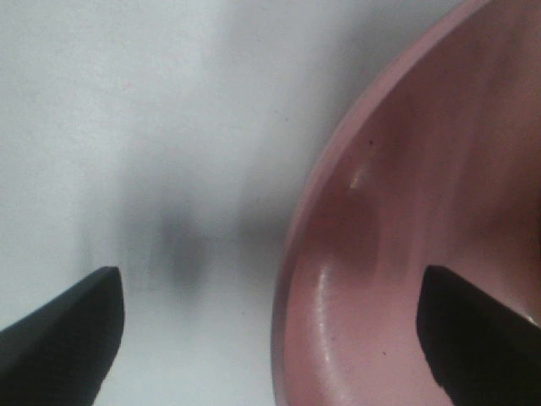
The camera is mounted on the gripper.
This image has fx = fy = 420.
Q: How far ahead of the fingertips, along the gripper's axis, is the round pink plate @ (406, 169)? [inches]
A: ~0.7 in.
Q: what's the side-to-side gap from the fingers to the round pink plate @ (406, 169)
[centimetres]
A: Right: 4.1 cm.
